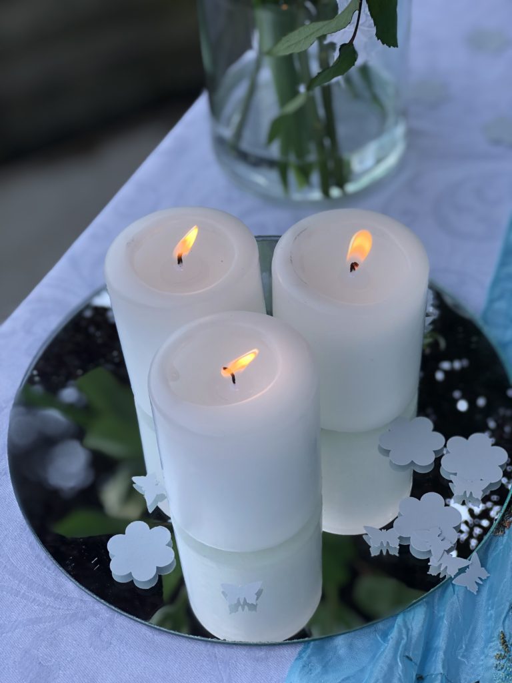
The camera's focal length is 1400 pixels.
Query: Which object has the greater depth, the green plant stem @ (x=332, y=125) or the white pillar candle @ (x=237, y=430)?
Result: It would be the green plant stem.
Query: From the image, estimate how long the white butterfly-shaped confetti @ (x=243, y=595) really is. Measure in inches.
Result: It's 0.6 inches long.
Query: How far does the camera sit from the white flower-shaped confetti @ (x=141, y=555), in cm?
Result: 62.1 centimeters or so.
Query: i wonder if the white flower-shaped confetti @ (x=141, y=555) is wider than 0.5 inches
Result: Yes.
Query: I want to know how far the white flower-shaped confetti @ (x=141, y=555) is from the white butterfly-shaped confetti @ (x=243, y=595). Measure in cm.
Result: It comes to 5.1 centimeters.
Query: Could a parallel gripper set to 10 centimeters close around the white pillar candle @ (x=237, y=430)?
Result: Yes.
